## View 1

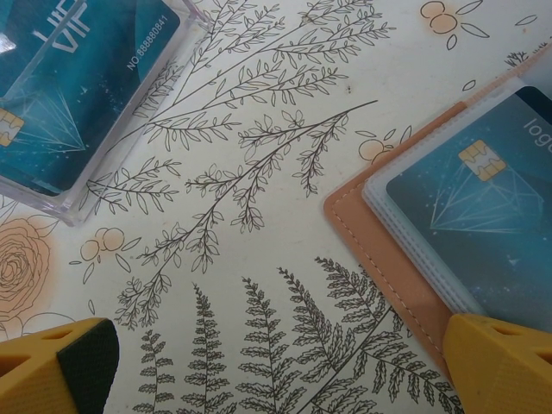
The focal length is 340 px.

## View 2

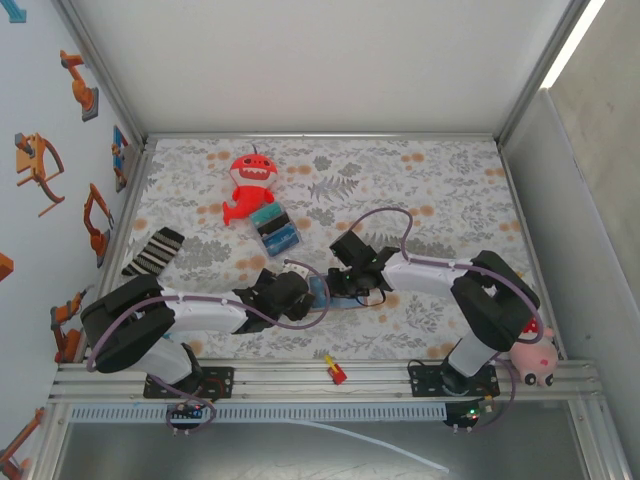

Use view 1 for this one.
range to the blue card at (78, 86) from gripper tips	11.3 cm
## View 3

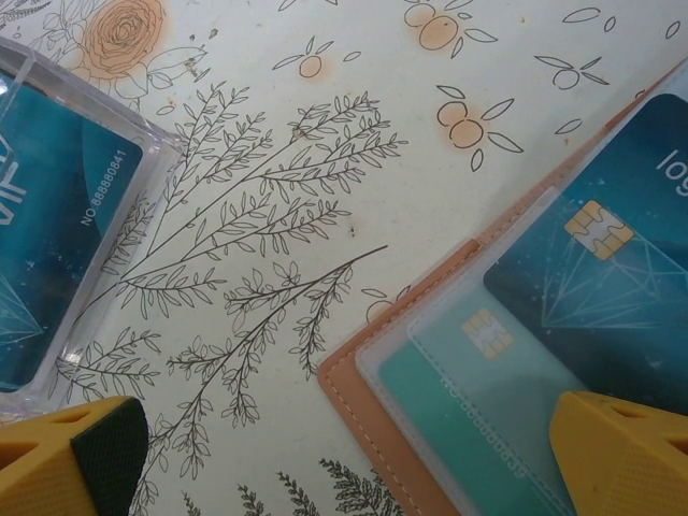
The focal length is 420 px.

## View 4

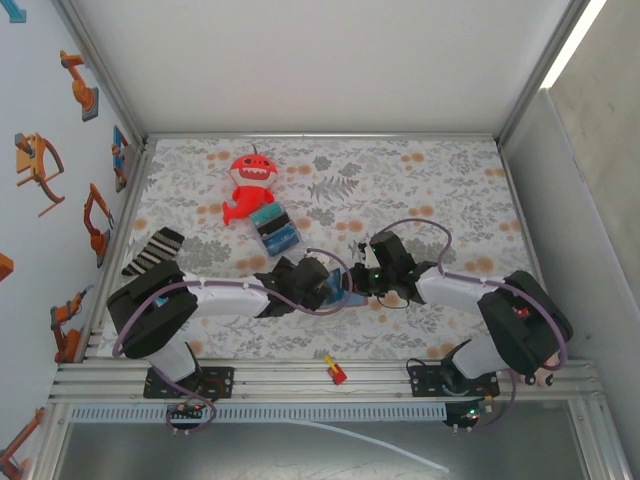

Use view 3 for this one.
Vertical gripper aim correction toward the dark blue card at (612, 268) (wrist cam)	up
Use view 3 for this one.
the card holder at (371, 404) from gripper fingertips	2.1 cm
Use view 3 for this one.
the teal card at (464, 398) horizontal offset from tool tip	right: 2.8 cm
